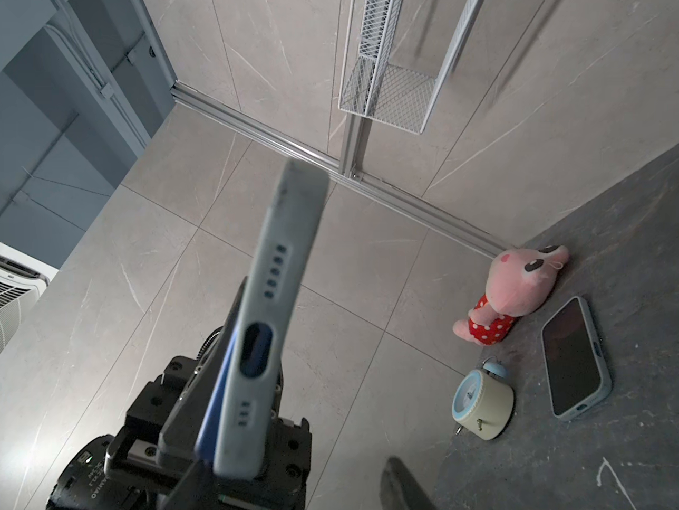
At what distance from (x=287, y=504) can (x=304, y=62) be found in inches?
27.27

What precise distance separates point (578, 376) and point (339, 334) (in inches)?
18.14

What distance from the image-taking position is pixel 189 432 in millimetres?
152

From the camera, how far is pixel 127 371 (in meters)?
0.726

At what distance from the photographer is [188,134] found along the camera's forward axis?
92.5 cm

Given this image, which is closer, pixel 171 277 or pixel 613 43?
pixel 613 43

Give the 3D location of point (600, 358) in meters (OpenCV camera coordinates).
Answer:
(0.282, 0.107, 0.419)

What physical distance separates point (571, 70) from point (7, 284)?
8.399ft

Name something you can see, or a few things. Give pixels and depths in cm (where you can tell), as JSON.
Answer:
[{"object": "case", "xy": [276, 303], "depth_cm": 7.0}, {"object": "dark blue strip", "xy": [214, 418]}]

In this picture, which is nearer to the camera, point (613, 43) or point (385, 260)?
point (613, 43)

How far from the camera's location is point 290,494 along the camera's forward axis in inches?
6.36

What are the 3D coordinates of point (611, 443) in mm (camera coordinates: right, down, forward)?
(255, 168, 361)

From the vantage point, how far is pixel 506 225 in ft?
2.689

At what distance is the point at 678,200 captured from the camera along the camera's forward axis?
439mm

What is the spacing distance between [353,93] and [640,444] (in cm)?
49.8

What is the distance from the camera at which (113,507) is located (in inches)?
7.56

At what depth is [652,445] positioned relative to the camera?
323mm
